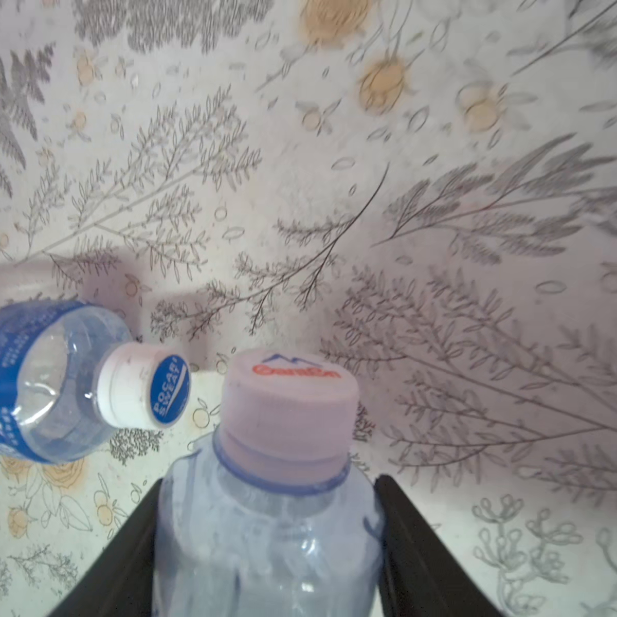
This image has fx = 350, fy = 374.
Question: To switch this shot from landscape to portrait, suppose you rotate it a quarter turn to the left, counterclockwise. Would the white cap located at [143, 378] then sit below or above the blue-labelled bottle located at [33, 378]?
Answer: Above

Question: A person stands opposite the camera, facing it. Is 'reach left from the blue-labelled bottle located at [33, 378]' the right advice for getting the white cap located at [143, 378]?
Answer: Yes

